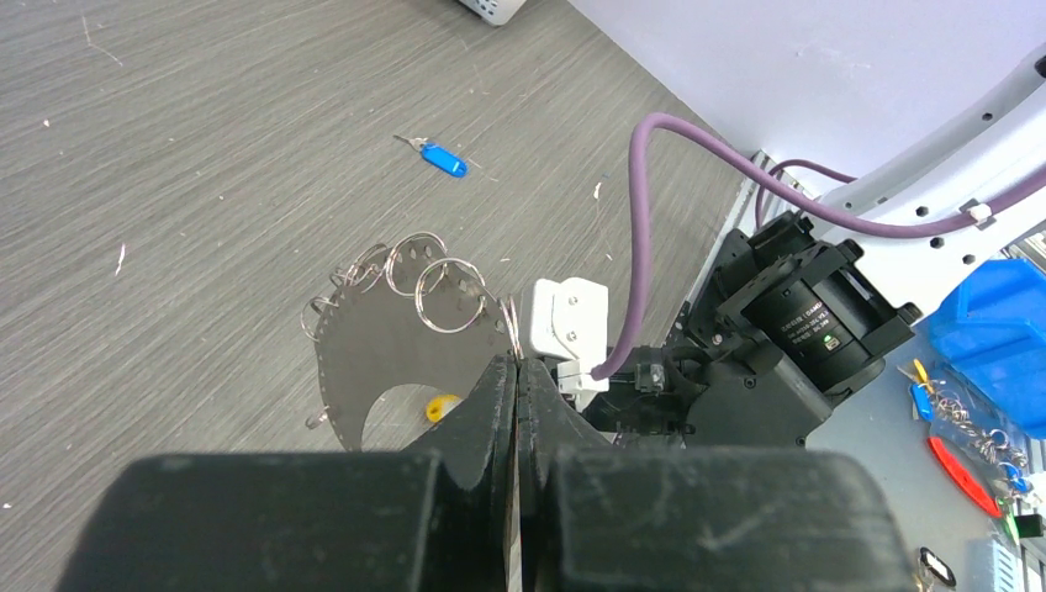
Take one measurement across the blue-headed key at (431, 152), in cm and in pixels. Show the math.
Physical size: about 7.0 cm
Opposite edges: (404, 137), (466, 172)
Size in pixels = sqrt((466 - 404)^2 + (172 - 137)^2) = 71 px
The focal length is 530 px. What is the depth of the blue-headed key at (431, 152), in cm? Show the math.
Distance = focal length * physical size / size in pixels = 530 * 7.0 / 71 = 52.3 cm
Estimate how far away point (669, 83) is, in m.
0.789
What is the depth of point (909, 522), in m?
0.573
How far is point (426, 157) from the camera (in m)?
0.521
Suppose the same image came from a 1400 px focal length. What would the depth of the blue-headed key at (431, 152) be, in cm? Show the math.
Distance = focal length * physical size / size in pixels = 1400 * 7.0 / 71 = 138.0 cm
